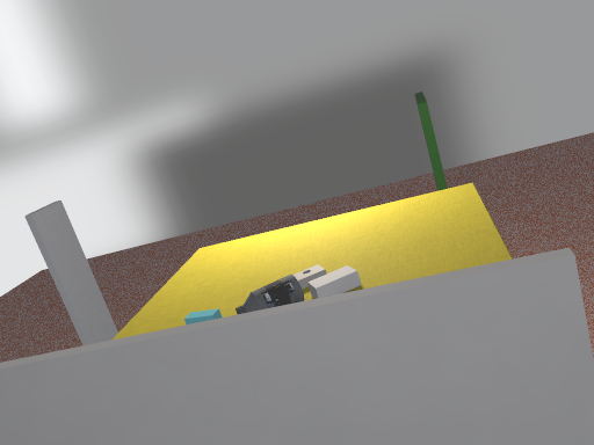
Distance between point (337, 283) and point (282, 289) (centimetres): 10.8 centimeters
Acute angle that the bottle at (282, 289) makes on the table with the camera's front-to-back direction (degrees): 70 deg
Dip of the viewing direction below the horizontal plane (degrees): 15 deg
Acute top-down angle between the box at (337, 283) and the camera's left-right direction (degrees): 19 deg
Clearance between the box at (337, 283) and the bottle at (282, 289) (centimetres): 2.3 centimeters
